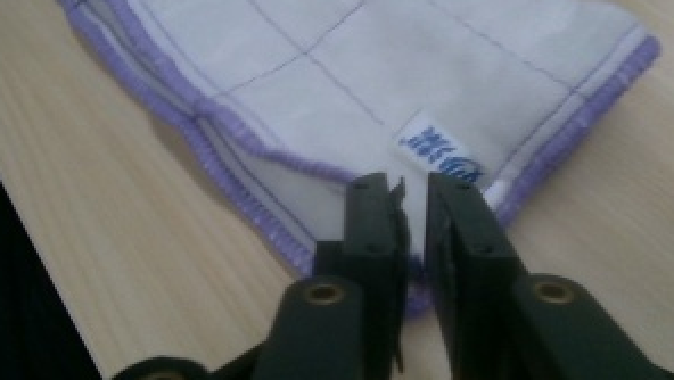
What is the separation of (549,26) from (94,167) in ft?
0.520

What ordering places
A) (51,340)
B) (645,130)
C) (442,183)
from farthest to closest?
(51,340) > (645,130) > (442,183)

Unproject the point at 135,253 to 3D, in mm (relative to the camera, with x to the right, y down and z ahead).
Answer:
(-60, 19, 151)

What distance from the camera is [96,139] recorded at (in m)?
0.173

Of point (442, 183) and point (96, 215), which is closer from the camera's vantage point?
point (442, 183)

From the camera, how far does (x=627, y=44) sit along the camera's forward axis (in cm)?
14.8

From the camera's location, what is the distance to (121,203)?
160 mm

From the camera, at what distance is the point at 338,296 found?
2.71 inches

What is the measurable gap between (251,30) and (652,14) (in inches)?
6.01

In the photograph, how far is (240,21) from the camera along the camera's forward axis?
0.181 metres

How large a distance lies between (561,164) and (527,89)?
27mm

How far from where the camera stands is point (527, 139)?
14.3 centimetres

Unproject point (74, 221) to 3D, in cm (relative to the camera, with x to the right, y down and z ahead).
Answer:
(-8.2, 1.0, 15.8)

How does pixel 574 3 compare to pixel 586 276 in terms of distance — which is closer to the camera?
pixel 586 276

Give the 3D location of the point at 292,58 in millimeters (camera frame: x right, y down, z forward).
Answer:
(-15, -46, 172)

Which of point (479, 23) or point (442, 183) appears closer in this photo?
point (442, 183)

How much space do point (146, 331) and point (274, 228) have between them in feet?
0.145

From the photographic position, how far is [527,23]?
0.163 metres

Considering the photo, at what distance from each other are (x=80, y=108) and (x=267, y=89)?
71mm

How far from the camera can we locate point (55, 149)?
17.2cm

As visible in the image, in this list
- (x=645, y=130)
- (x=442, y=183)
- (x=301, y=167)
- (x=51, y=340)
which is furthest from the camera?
(x=51, y=340)

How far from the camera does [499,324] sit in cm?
7.2

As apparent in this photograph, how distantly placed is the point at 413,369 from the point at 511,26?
0.115 metres
